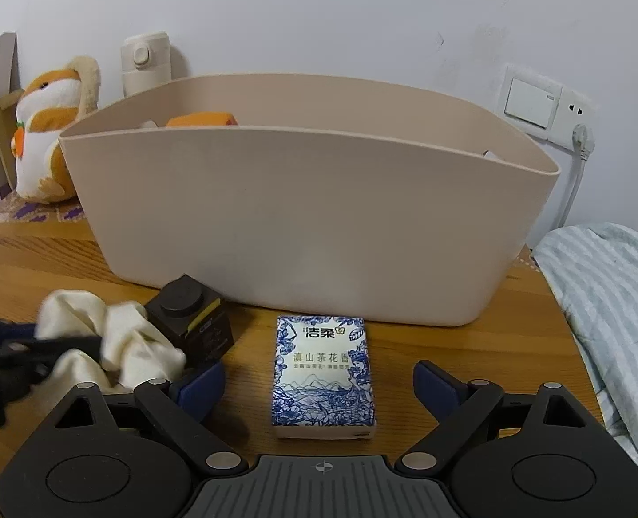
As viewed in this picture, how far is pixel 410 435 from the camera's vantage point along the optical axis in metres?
0.144

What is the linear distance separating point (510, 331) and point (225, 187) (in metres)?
0.203

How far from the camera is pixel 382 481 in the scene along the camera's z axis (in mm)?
48

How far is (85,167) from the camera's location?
0.142 meters

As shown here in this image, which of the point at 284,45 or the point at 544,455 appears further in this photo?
the point at 284,45

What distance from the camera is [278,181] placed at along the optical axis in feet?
0.442

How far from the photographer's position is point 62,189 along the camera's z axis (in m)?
0.282

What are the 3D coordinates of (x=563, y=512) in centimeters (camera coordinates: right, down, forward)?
(4.1, 4.1, 3.1)

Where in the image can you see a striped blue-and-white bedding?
(614,309)

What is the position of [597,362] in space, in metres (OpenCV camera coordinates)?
(0.245, 0.084, 0.203)

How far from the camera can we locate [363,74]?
35.9cm

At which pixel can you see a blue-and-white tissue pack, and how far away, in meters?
(323,376), 0.146 meters

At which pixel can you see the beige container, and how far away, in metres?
[308,225], 0.149 metres

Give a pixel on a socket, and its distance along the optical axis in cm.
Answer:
(571, 118), 32.8 cm

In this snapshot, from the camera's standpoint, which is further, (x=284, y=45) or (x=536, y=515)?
(x=284, y=45)

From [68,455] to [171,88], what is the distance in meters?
0.315

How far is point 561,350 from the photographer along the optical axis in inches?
7.42

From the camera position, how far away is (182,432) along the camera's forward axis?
0.205 ft

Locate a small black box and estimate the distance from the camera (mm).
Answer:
[192,323], 144 mm

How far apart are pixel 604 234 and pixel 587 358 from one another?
19.0 cm

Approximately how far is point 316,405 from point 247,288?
0.080 metres

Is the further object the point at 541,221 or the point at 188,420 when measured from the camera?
the point at 541,221
